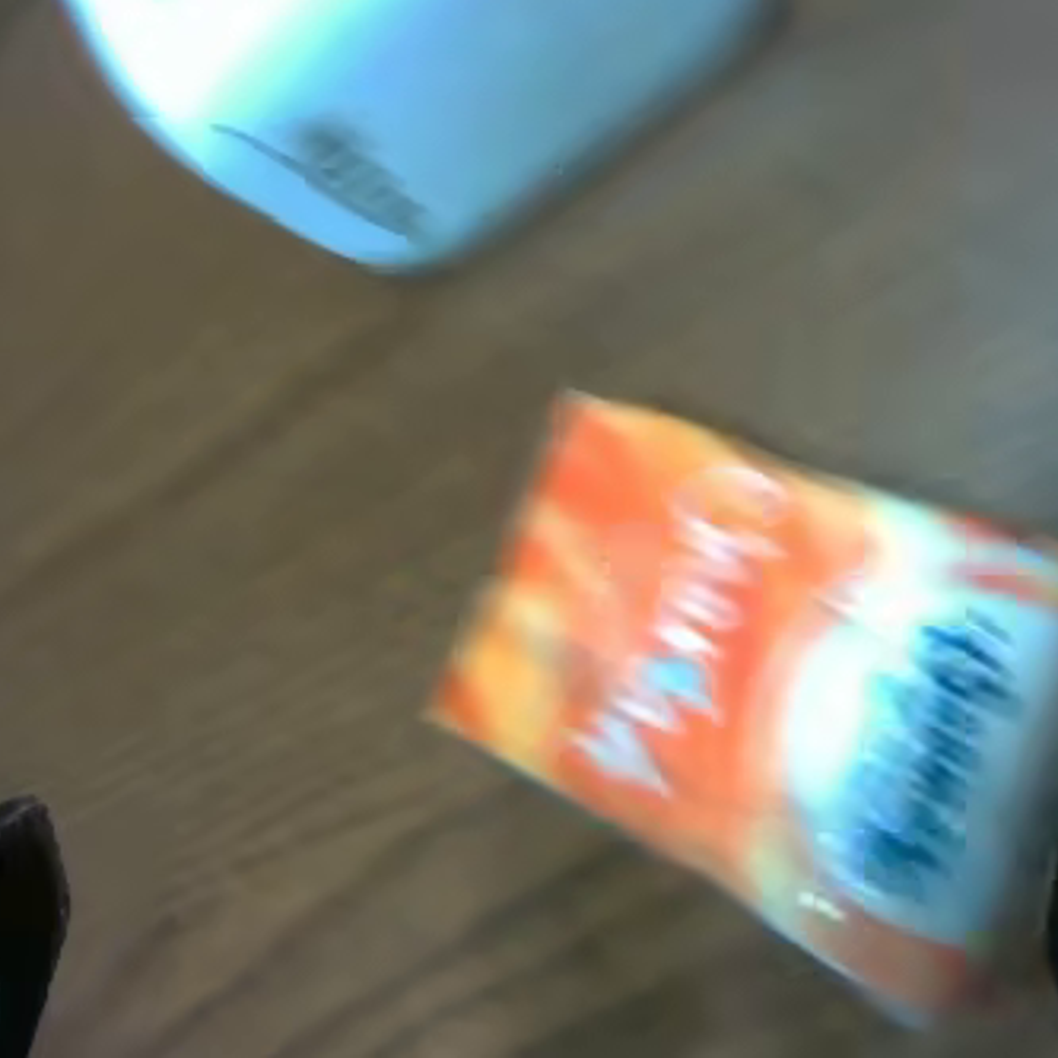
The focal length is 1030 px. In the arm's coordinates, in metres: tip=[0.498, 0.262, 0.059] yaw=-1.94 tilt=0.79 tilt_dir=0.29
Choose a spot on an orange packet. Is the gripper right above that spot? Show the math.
Orange packet: at (767, 678)
Going straight down, the gripper lands at: (685, 817)
Offset right in the image ≈ 0.010 m
Offset up in the image ≈ 0.016 m
Image right, in the arm's axes = (cos(yaw), sin(yaw)) = (cos(-1.94), sin(-1.94)) = (-0.361, -0.933)
Image up, in the arm's axes = (-sin(yaw), cos(yaw)) = (0.933, -0.361)
Move = offset right * image right + offset up * image up = 0.010 * (-0.361, -0.933) + 0.016 * (0.933, -0.361) = (0.011, -0.015) m
Goal = tip + move = (0.498, 0.262) + (0.011, -0.015) = (0.509, 0.247) m
Distance to move = sqrt(0.011^2 + (-0.015)^2) = 0.019 m
Lined up (within 0.02 m)? 0.019 < 0.02, so yes
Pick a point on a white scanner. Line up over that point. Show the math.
White scanner: at (401, 42)
Going straight down, the gripper lands at: (685, 817)
Offset right in the image ≈ -0.039 m
Offset up in the image ≈ 0.107 m
Image right, in the arm's axes = (cos(yaw), sin(yaw)) = (cos(-1.94), sin(-1.94)) = (-0.361, -0.933)
Image up, in the arm's axes = (-sin(yaw), cos(yaw)) = (0.933, -0.361)
Move = offset right * image right + offset up * image up = -0.039 * (-0.361, -0.933) + 0.107 * (0.933, -0.361) = (0.114, -0.002) m
Goal = tip + move = (0.498, 0.262) + (0.114, -0.002) = (0.612, 0.260) m
Distance to move = sqrt(0.114^2 + (-0.002)^2) = 0.114 m
Lined up before the move (within 0.02 m)? 0.114 >= 0.02, so no
